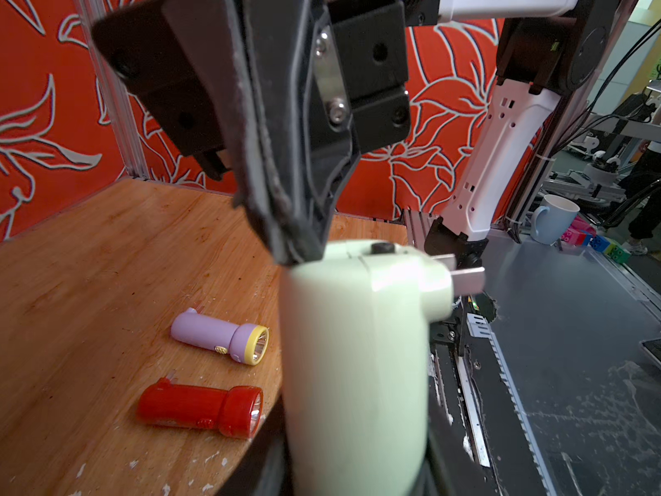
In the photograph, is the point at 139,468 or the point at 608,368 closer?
the point at 139,468

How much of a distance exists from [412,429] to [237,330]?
34.9 cm

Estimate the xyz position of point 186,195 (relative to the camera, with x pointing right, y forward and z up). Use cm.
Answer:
(-34.2, 70.2, 12.0)

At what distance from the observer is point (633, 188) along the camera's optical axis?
39.17 inches

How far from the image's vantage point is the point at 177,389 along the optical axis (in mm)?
323

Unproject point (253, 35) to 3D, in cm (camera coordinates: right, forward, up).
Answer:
(-1.7, 6.2, 4.4)

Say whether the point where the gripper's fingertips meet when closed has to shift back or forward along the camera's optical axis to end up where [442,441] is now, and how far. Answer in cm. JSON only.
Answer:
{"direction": "back", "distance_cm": 2.7}

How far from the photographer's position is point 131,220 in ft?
2.00

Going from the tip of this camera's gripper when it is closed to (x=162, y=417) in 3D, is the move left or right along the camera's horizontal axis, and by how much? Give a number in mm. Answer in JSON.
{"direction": "left", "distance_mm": 182}

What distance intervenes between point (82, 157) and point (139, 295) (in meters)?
0.40

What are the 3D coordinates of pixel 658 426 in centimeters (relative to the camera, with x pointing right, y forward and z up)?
(45.0, 34.5, -23.0)

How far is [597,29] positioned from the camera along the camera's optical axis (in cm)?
24.2

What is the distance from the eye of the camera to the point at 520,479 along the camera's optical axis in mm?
295

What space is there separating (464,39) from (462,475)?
0.71 meters

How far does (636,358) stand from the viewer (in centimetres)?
42.8

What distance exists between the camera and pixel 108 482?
0.29 m

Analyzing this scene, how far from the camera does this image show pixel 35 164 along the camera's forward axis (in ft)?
1.87

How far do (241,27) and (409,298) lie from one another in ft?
0.22

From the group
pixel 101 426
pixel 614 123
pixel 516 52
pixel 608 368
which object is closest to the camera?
pixel 516 52

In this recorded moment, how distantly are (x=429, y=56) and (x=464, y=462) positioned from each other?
689 millimetres

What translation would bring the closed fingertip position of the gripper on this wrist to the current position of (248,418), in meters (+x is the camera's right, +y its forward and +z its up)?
(-0.093, 0.206, -0.117)

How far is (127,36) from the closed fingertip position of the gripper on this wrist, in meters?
0.14

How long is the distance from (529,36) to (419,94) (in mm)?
357

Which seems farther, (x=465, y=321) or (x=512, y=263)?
(x=512, y=263)

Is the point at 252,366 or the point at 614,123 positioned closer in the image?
the point at 252,366

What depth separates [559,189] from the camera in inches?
39.73

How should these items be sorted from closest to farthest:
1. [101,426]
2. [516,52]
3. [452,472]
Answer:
[452,472] → [516,52] → [101,426]
